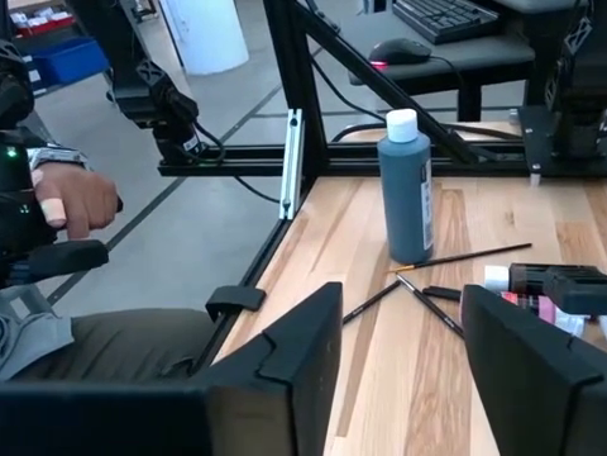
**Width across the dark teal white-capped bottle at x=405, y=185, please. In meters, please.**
0.046 meters

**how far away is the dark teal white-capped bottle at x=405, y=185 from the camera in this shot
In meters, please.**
0.386 meters

